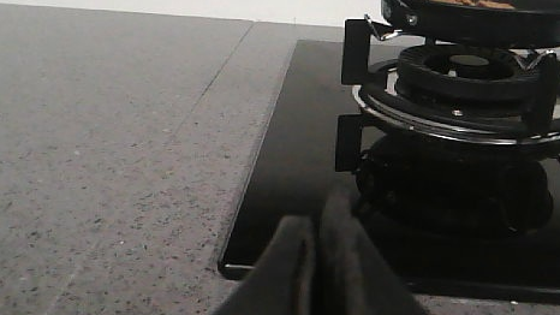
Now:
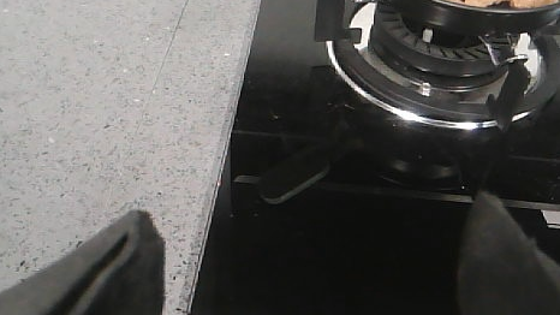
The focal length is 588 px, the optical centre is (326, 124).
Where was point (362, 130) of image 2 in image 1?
[396, 147]
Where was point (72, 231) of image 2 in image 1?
[92, 212]
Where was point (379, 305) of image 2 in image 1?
[437, 266]
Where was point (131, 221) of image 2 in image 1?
on the gripper
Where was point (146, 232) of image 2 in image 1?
on the gripper
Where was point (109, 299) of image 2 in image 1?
on the gripper
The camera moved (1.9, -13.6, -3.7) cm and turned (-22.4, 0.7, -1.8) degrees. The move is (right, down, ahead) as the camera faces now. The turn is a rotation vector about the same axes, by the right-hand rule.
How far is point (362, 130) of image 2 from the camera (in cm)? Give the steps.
Match in image 1: (396, 147)
Lens distortion: small
Without the rotation = (396, 147) rotated by (22.4, -0.7, 1.8) degrees = (396, -89)
Parallax in y = -89 - 130 = -219 px
Pixels from centre = -89 - 124 = -213 px
Depth = (focal length × move down - pixels from centre × move ahead) / parallax = (588 × (-13.6) - (-213) × (-3.7)) / (-219) = (-7996.8 - 788.1) / (-219) = -8784.9 / (-219) = 40.1 cm
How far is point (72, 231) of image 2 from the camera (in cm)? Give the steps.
Match in image 1: (92, 212)
Lens distortion: small
Without the rotation = (92, 212) rotated by (22.4, -0.7, 1.8) degrees = (79, -29)
Parallax in y = -29 - 231 = -260 px
Pixels from centre = -29 - 124 = -153 px
Depth = (focal length × move down - pixels from centre × move ahead) / parallax = (588 × (-13.6) - (-153) × (-3.7)) / (-260) = (-7996.8 - 566.1) / (-260) = -8562.9 / (-260) = 32.9 cm
